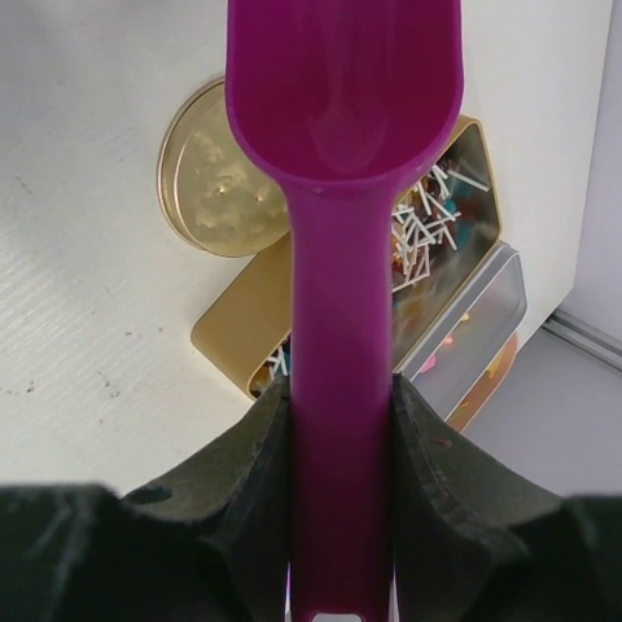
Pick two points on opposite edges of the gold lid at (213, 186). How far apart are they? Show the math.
Actual span ≈ 7.6 cm
Edges: (176, 113), (248, 255)
Span in pixels = √((248 - 176)² + (255 - 113)²) = 159 px
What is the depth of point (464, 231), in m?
0.389
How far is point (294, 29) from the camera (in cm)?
12.6
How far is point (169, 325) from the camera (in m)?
0.280
